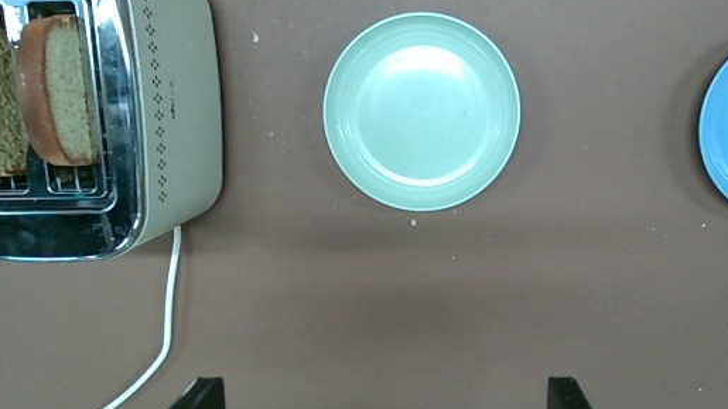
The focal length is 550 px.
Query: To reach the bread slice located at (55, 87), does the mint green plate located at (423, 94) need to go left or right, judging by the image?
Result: left
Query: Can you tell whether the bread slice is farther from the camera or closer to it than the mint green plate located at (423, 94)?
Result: closer
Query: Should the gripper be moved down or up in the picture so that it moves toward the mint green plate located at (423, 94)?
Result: up
